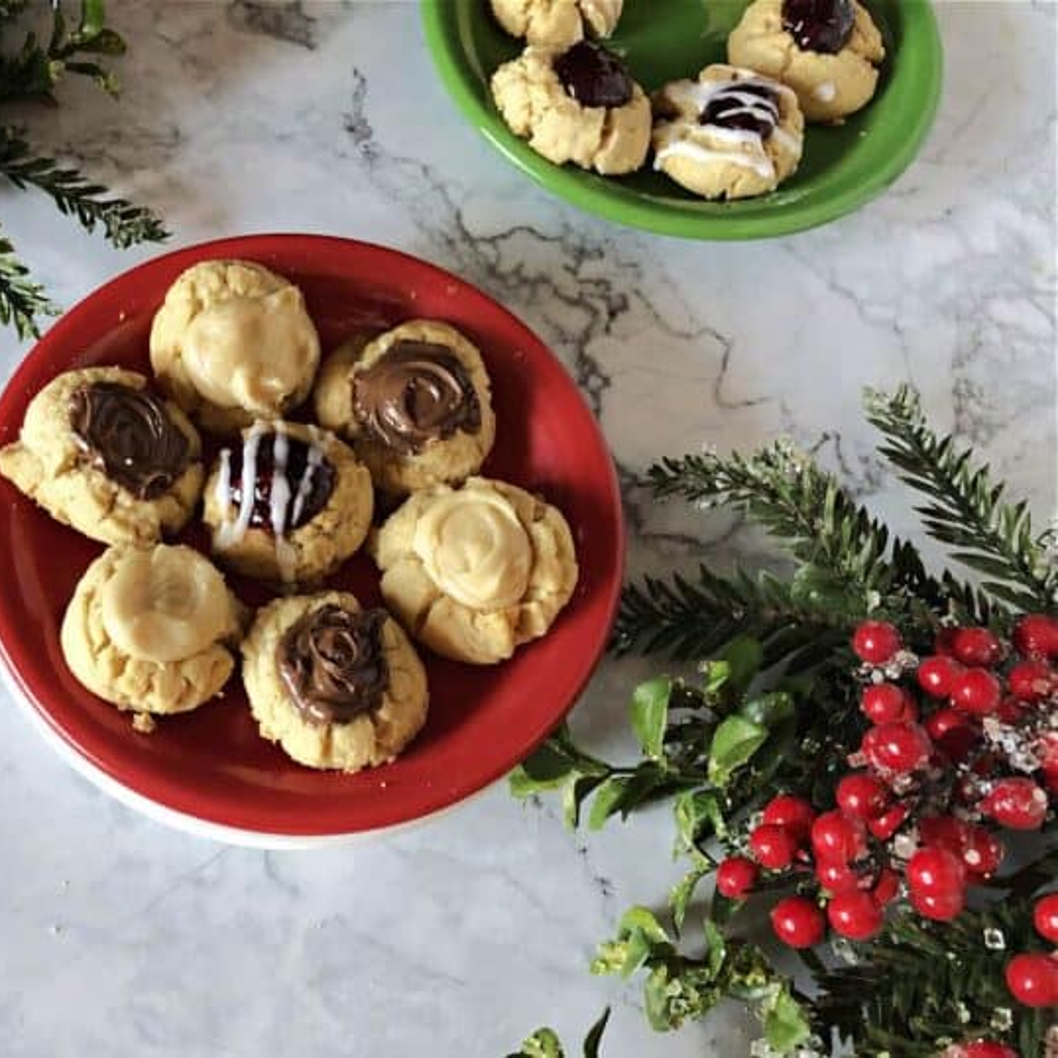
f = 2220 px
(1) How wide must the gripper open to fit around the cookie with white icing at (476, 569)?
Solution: Maybe 5.6 cm.
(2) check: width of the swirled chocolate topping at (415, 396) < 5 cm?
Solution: Yes
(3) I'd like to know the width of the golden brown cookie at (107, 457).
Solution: Probably around 5.3 cm.
